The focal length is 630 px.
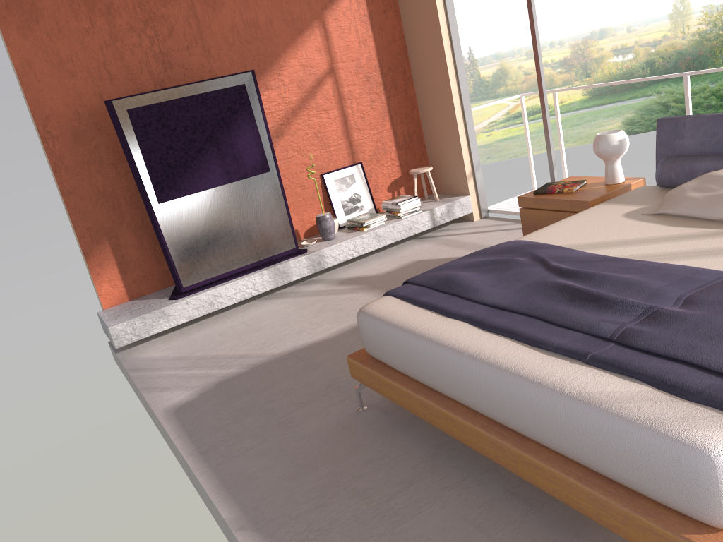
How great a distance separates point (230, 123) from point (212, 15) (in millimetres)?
1007

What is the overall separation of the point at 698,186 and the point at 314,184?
11.7 ft

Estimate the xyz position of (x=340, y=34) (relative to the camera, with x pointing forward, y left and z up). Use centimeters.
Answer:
(589, 20, 223)

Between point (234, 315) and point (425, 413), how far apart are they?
113 inches

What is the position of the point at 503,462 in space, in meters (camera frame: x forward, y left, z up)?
(2.23, -0.51, -0.68)

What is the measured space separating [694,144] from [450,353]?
2360mm

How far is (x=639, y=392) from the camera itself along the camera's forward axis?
6.00ft

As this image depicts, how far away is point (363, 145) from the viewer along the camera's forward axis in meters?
6.19

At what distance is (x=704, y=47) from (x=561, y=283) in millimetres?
21982

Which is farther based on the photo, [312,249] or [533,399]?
[312,249]

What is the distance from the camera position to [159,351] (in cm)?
475

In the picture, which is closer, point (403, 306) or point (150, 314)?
point (403, 306)

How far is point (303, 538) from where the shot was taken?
2.40 metres

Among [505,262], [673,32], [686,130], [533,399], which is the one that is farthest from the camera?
[673,32]

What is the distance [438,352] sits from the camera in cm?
246

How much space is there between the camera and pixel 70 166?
4.90m

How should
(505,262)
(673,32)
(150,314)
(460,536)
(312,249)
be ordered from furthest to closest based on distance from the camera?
(673,32) > (312,249) > (150,314) > (505,262) > (460,536)

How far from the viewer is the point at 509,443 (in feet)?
7.13

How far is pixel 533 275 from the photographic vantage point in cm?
280

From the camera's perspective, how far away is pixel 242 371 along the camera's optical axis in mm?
4033

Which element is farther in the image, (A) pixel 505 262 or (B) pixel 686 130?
(B) pixel 686 130

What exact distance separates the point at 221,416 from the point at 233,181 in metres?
2.25

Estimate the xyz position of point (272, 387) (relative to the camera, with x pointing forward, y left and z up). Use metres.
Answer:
(3.71, 0.53, -0.69)
